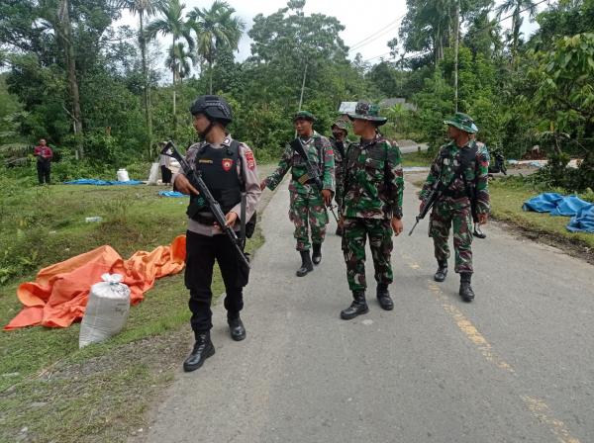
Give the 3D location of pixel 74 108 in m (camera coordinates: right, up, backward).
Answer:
(-10.44, 5.33, -21.72)

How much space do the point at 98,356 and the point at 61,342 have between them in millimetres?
863

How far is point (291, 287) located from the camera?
17.6 ft

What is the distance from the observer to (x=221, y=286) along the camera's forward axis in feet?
17.5

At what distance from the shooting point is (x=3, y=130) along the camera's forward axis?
2259 centimetres

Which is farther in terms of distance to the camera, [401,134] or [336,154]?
[401,134]

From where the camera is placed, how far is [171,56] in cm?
3406

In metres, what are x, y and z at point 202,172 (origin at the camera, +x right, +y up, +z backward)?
(-0.71, 0.37, -3.46)

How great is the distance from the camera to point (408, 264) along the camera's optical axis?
621 cm

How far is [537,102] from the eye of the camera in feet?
32.9

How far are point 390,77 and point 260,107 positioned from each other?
31.3 m

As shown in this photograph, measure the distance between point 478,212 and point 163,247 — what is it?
4.22 meters

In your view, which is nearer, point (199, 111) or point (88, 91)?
point (199, 111)

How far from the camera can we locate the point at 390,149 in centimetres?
420

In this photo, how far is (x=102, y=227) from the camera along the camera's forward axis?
8156 mm

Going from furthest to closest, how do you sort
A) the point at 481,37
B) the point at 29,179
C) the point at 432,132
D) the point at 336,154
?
the point at 481,37, the point at 432,132, the point at 29,179, the point at 336,154

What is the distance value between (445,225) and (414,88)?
48.5 metres

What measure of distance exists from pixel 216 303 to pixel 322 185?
191 centimetres

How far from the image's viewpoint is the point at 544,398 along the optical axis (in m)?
2.99

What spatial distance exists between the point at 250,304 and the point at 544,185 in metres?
10.7

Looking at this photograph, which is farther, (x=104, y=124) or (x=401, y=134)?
(x=401, y=134)

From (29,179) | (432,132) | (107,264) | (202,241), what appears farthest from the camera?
(432,132)

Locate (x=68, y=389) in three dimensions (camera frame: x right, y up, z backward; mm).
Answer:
(-1642, -1207, -3326)
